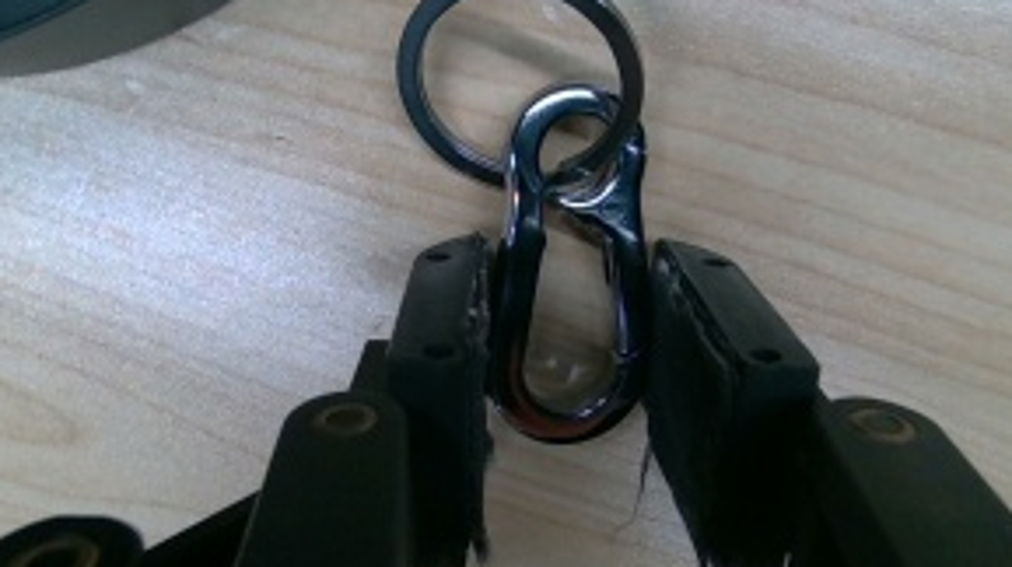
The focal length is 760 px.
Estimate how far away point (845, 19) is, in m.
0.098
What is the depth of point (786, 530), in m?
0.078
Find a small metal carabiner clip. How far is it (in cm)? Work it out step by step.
Location: (597, 197)
Opposite edges: (564, 443), (583, 86)
Size in pixels = √((583 − 564)² + (443 − 86)²) = 358 px
Physical size ≈ 4.2 cm
Depth = focal length × physical size / size in pixels = 760 × 4.2 / 358 = 8.9 cm
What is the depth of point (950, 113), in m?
0.101
